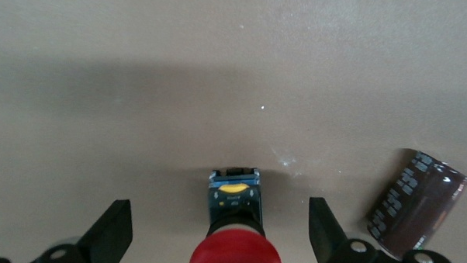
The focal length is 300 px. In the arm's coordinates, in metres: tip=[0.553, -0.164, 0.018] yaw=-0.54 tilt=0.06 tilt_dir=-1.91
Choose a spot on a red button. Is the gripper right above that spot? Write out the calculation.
Red button: pixel (236, 255)
Where the gripper would land: (221, 205)
Offset right in the picture ≈ 0.008 m
Offset up in the picture ≈ 0.008 m (measured parallel to the ground, though from here the point appears below the landing spot)
Picture right, in the arm's axes = (cos(yaw), sin(yaw)) = (cos(-0.54), sin(-0.54)) = (0.858, -0.514)
Picture up, in the arm's axes = (-sin(yaw), cos(yaw)) = (0.514, 0.858)
Move = offset right × picture right + offset up × picture up = 0.008 × (0.858, -0.514) + 0.008 × (0.514, 0.858) = (0.011, 0.003) m
Goal = tip + move = (0.553, -0.164) + (0.011, 0.003) = (0.564, -0.161) m
Length of the move = √(0.011² + 0.003²) = 0.011 m
Lined up (within 0.02 m)? 0.011 < 0.02, so yes
